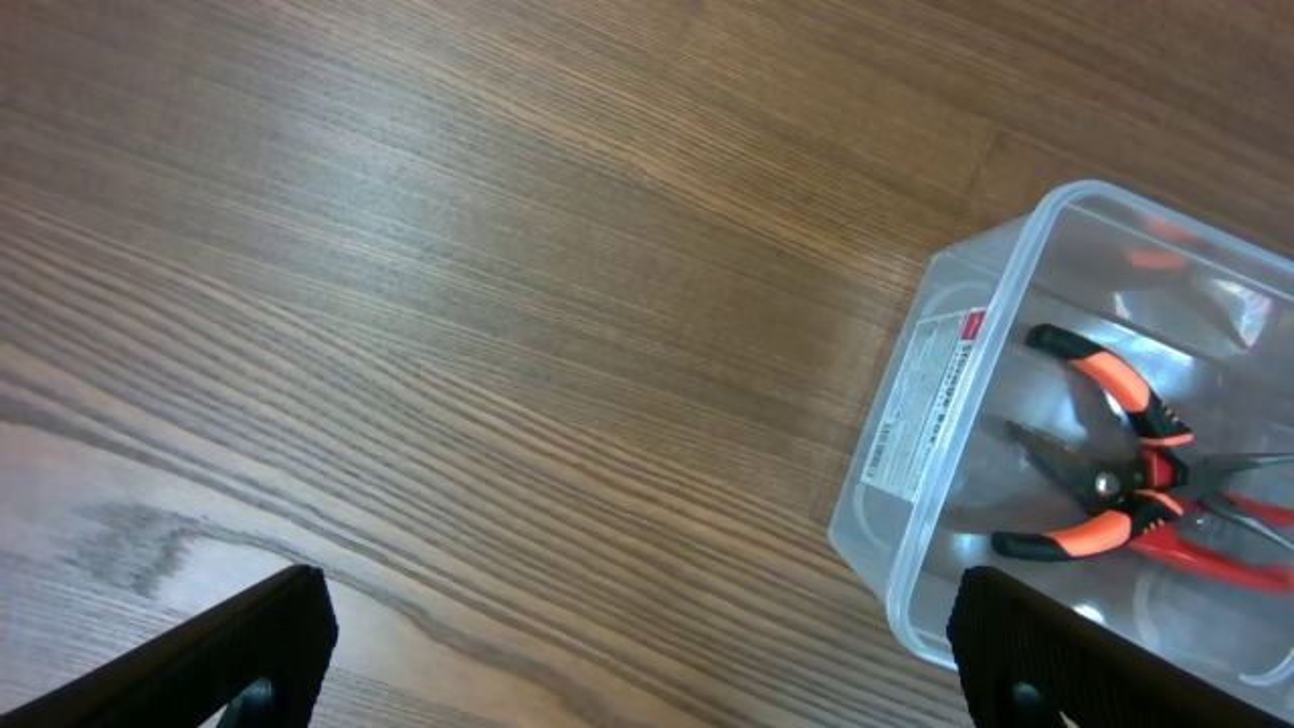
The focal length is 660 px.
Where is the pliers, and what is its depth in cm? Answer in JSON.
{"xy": [1139, 492], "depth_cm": 32.1}
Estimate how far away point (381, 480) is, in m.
0.311
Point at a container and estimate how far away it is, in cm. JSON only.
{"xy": [1216, 310], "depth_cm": 34.5}
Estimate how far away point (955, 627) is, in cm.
9.6
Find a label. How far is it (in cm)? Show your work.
Pixel: (933, 371)
Opposite edges: (887, 490), (952, 314)
Size in the image = √((952 − 887)² + (490 − 314)²) = 188 px
Real size ≈ 7.8 cm
Distance = focal length × real size / size in the image = 660 × 7.8 / 188 = 27.4 cm
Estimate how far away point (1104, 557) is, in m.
0.344
